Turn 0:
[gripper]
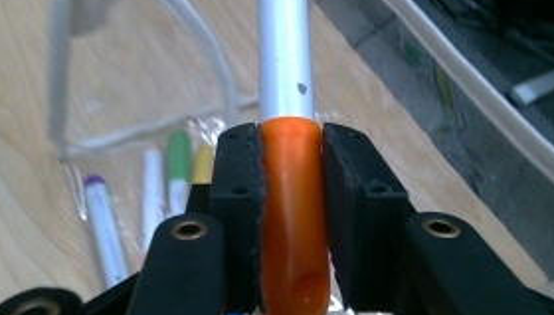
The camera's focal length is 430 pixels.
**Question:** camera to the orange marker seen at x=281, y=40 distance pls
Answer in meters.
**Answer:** about 0.112 metres

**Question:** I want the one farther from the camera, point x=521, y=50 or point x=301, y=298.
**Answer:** point x=521, y=50

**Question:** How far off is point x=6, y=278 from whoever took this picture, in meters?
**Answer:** about 0.274 metres

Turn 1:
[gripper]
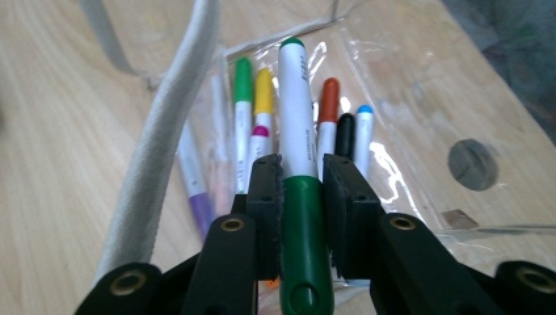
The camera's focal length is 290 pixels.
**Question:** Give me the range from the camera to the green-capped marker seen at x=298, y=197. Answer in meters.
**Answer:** about 0.093 metres

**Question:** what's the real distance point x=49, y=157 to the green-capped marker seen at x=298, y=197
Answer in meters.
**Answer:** about 0.258 metres

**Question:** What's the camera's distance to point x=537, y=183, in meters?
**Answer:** about 0.267 metres

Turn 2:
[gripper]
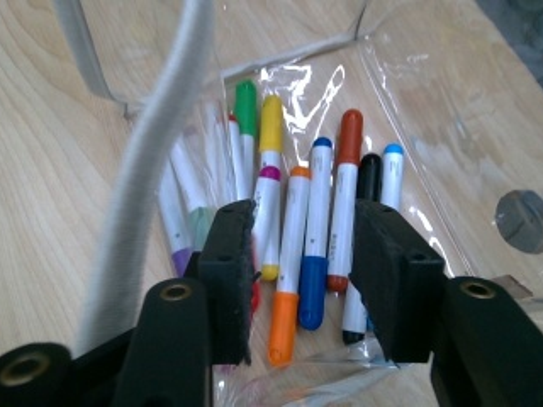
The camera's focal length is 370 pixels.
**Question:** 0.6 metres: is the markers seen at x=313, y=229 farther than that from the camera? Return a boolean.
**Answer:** false

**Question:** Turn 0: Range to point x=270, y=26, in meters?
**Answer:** about 0.116 metres

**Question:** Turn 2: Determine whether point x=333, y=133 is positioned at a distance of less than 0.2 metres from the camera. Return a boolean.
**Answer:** false

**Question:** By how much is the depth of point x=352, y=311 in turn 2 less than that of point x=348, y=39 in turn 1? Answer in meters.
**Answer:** 0.056 metres

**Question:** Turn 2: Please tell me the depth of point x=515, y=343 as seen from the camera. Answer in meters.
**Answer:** about 0.055 metres

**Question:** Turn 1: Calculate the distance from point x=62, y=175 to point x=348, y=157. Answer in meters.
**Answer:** about 0.248 metres

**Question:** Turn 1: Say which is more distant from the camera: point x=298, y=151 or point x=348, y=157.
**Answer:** point x=348, y=157

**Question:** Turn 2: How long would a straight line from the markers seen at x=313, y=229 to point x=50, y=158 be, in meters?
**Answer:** about 0.196 metres

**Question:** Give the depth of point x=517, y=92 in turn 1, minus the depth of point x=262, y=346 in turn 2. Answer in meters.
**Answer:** 0.048 metres

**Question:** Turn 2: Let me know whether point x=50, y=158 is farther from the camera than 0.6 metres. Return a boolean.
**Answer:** false

